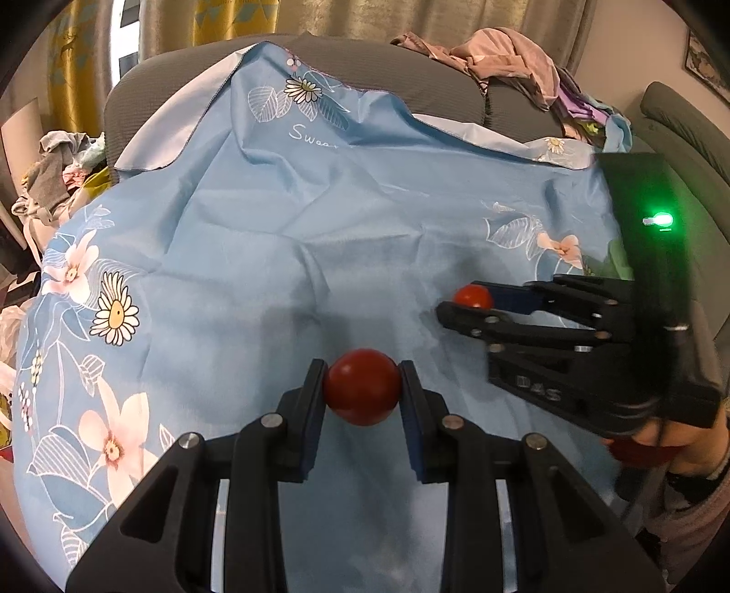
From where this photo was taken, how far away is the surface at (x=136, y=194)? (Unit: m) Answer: Roughly 0.248 m.
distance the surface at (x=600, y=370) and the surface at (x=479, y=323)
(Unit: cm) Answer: It comes to 7.4 cm.
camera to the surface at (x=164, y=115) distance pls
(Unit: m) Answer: Approximately 0.272 m.
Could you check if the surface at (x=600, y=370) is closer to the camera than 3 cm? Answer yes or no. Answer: no
